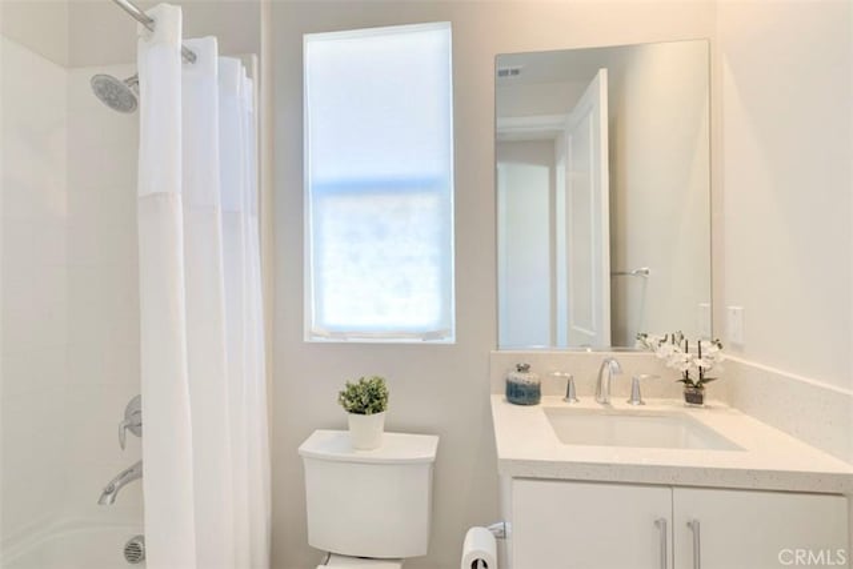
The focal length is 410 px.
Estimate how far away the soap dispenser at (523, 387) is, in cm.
133.4
